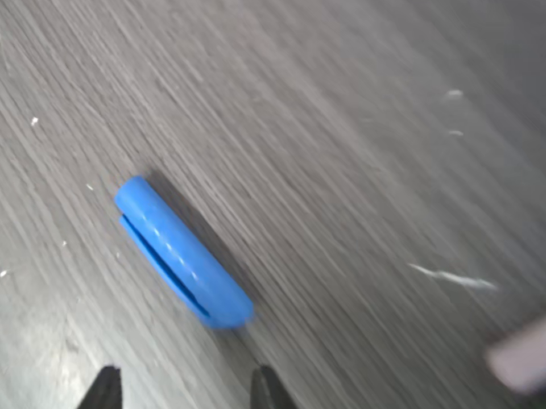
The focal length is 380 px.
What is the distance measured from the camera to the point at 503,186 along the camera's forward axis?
0.465 feet

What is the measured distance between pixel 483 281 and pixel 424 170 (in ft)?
0.118

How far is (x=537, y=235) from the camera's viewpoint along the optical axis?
0.141 meters

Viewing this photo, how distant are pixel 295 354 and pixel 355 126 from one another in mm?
75

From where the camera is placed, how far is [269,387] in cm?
8.8

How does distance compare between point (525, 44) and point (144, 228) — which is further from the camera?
point (525, 44)

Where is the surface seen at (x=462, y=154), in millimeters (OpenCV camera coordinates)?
(60, -17, 142)

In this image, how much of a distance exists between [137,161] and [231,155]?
0.036m

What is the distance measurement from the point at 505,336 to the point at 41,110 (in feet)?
0.583

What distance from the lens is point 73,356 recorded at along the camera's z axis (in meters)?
0.132

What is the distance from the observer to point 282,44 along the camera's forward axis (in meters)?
0.143

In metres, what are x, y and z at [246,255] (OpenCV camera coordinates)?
(-0.011, 0.016, 0.137)

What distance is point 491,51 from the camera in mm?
145

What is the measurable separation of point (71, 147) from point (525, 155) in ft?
0.520

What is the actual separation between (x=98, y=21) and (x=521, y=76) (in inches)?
6.12

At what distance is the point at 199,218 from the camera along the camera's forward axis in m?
0.137

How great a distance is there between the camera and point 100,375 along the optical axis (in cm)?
8.5

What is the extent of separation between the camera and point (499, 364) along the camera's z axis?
13.1cm

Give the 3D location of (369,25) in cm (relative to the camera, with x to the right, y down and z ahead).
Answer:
(3.3, -6.2, 14.5)
